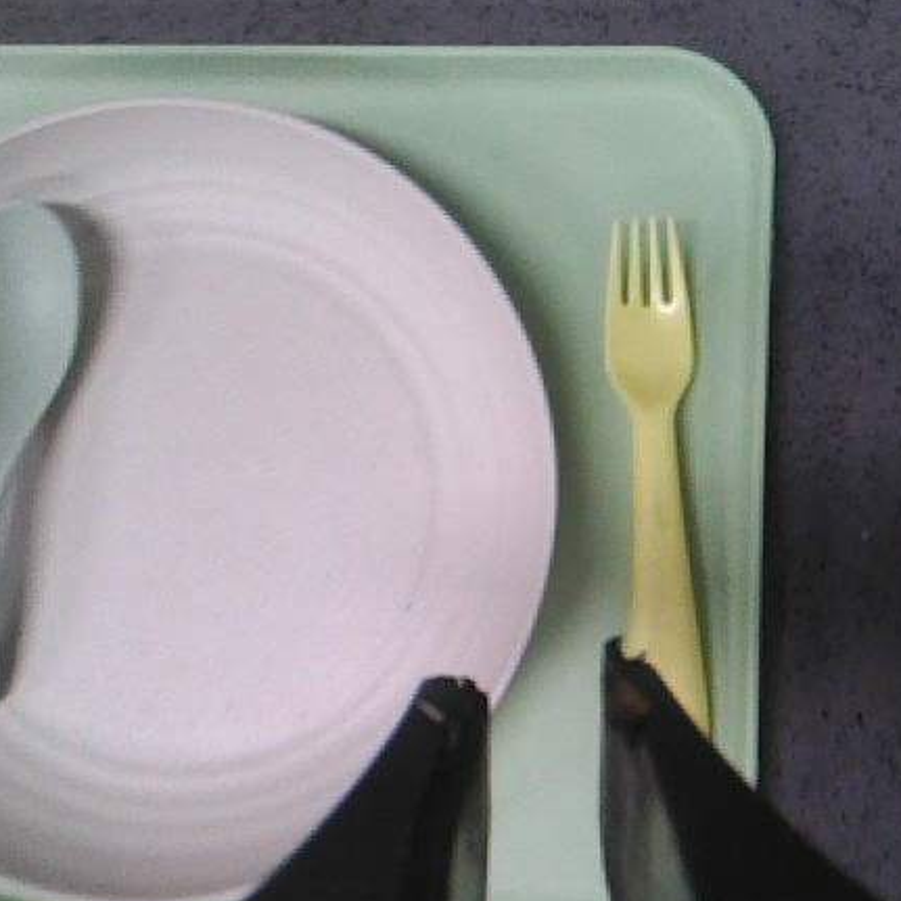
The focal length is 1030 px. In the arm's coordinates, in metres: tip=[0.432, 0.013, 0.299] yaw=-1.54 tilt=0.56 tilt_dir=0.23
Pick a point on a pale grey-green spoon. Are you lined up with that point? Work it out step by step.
Pale grey-green spoon: at (5, 408)
Where the gripper would land: (619, 699)
Gap right in the picture: about -0.176 m
Gap up in the picture: about 0.086 m
Picture right, in the arm's axes = (cos(yaw), sin(yaw)) = (cos(-1.54), sin(-1.54)) = (0.031, -1.000)
Picture up, in the arm's axes = (-sin(yaw), cos(yaw)) = (1.000, 0.031)
Move = gap right * picture right + gap up * picture up = -0.176 * (0.031, -1.000) + 0.086 * (1.000, 0.031) = (0.081, 0.179) m
Target = tip + move = (0.432, 0.013) + (0.081, 0.179) = (0.513, 0.192) m
Length of the move = sqrt(0.081^2 + 0.179^2) = 0.196 m
Lined up (within 0.02 m)? 0.196 >= 0.02, so no
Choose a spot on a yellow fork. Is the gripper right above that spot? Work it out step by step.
Yellow fork: at (657, 452)
Where the gripper would land: (619, 699)
Gap right in the picture: about 0.013 m
Gap up in the picture: about 0.068 m
Picture right, in the arm's axes = (cos(yaw), sin(yaw)) = (cos(-1.54), sin(-1.54)) = (0.031, -1.000)
Picture up, in the arm's axes = (-sin(yaw), cos(yaw)) = (1.000, 0.031)
Move = gap right * picture right + gap up * picture up = 0.013 * (0.031, -1.000) + 0.068 * (1.000, 0.031) = (0.068, -0.011) m
Target = tip + move = (0.432, 0.013) + (0.068, -0.011) = (0.500, 0.002) m
Length of the move = sqrt(0.068^2 + (-0.011)^2) = 0.069 m
Lined up (within 0.02 m)? 0.069 >= 0.02, so no
